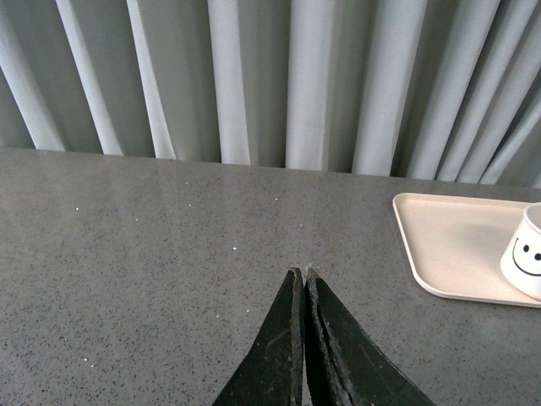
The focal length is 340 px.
Prompt: How far does the camera sit from point (236, 283)?
[A] 18.5 centimetres [B] 8.6 centimetres [C] 40.0 centimetres [D] 4.0 centimetres
Response: C

Prompt: What's the distance from my viewpoint to point (155, 172)?
[A] 64.1 centimetres [B] 91.8 centimetres [C] 188.7 centimetres [D] 131.6 centimetres
Response: A

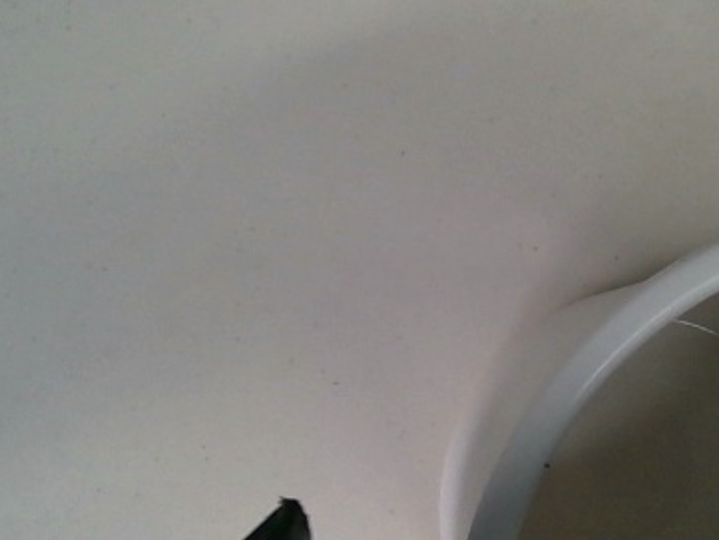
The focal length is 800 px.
Prompt: How far does the camera sit from point (293, 387)?
[A] 7.3 centimetres [B] 15.7 centimetres [C] 73.9 centimetres [D] 34.1 centimetres
Response: B

Prompt: What's the distance from my viewpoint to point (148, 112)?
[A] 8.1 centimetres [B] 34.1 centimetres [C] 16.6 centimetres [D] 70.2 centimetres
Response: C

